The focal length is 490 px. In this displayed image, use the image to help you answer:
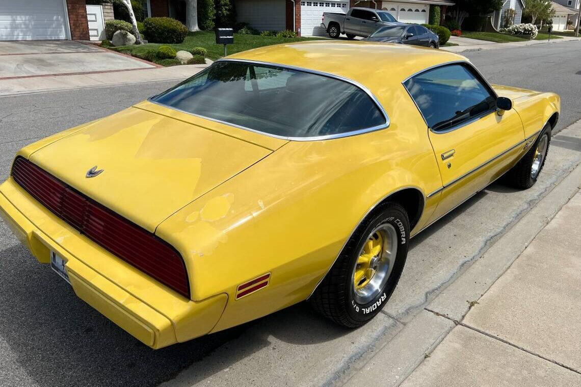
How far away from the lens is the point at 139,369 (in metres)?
2.52

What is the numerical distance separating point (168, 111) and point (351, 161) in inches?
50.6

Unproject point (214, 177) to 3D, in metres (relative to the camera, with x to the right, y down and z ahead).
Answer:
(-0.36, -0.08, 2.35)

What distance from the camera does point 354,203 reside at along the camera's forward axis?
2.51m

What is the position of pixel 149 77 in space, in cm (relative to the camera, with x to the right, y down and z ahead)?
(-387, -318, 1352)

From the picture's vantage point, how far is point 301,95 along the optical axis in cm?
300

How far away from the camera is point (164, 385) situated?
2434mm

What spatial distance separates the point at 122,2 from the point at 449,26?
24375 millimetres

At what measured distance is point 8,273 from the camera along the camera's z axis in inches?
130

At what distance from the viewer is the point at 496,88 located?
4863 millimetres

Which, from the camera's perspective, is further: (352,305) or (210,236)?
(352,305)

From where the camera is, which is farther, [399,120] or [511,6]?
[511,6]

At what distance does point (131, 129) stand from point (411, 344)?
6.70ft

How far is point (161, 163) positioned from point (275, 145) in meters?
0.59

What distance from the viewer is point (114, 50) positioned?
60.0 ft

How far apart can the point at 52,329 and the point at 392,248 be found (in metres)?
2.01

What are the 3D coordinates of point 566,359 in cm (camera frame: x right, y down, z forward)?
(149, 89, 267)

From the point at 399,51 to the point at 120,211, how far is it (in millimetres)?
2397

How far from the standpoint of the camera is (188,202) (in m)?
2.19

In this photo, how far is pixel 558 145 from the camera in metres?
6.82

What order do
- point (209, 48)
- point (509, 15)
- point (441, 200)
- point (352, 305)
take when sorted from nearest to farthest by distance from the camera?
point (352, 305)
point (441, 200)
point (209, 48)
point (509, 15)

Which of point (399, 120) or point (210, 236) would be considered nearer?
point (210, 236)

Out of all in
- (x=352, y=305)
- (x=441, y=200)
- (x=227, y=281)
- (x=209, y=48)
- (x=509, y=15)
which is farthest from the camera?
(x=509, y=15)
